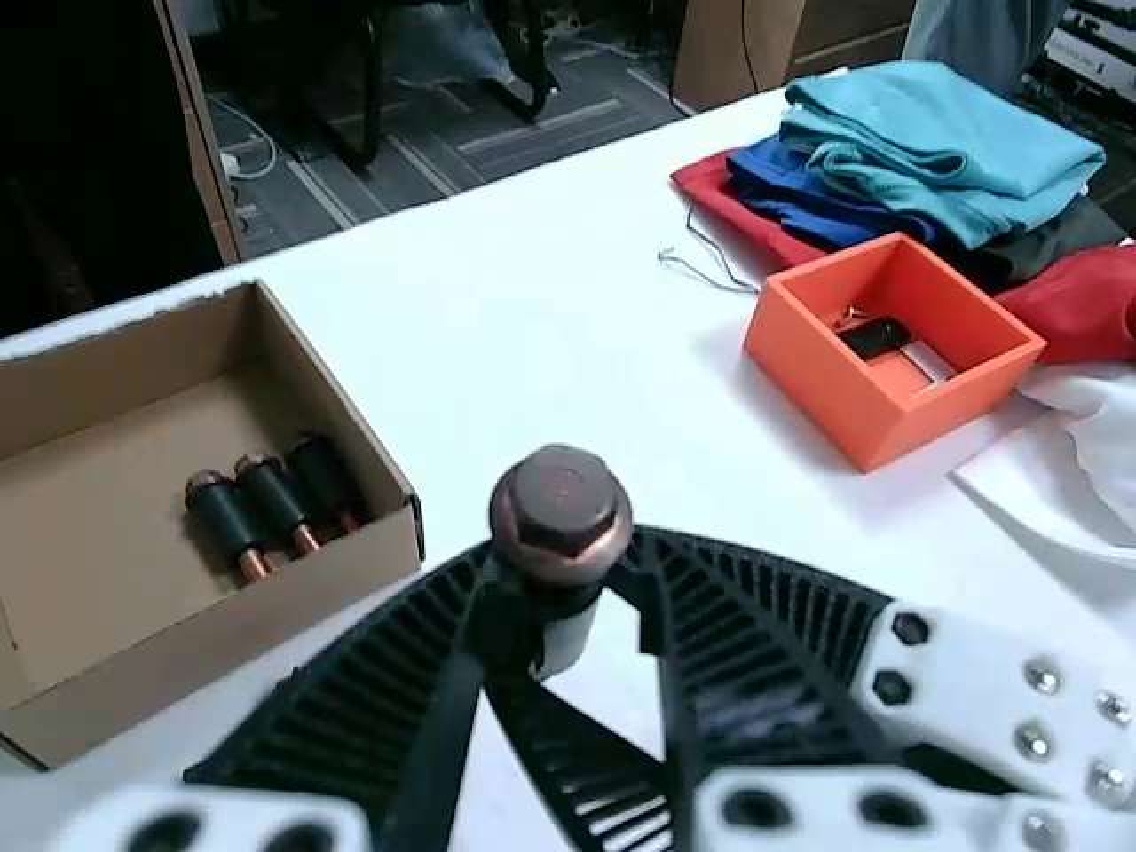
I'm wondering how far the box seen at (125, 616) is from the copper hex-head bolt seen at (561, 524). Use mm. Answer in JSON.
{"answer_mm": 269}
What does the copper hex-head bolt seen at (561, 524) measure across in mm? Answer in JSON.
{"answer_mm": 23}
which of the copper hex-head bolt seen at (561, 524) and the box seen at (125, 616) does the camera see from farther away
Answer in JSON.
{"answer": "box"}
